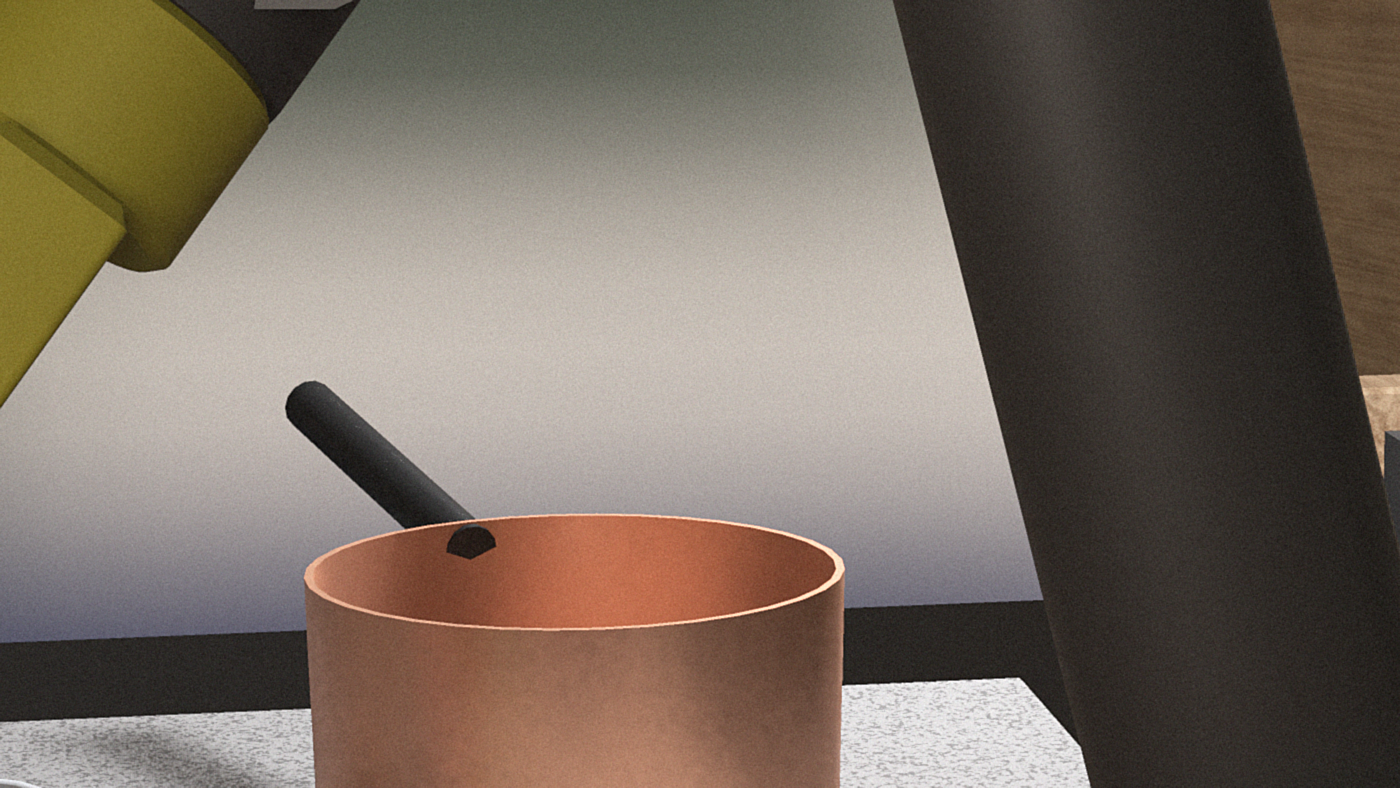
Prompt: Distance of the spot at pixel (319, 446) relative to the spot at pixel (300, 704)?
A. 22.4 feet B. 6.5 feet C. 12.0 feet
Response: C.

Prompt: Distance of the spot at pixel (698, 732) relative to the spot at pixel (318, 581)?
A. 0.6 feet B. 0.3 feet
Response: A.

Prompt: Distance of the spot at pixel (915, 13) relative to the spot at pixel (705, 539)?
A. 2.8 feet B. 0.3 feet C. 0.7 feet D. 1.4 feet
Response: A.

Prompt: How far back from the lens is the spot at pixel (698, 732)?
A. 11.6 feet B. 7.7 feet C. 5.0 feet
Response: C.

Prompt: What's the depth to the spot at pixel (915, 13)?
A. 5.9 feet B. 1.4 feet C. 2.8 feet
Response: C.

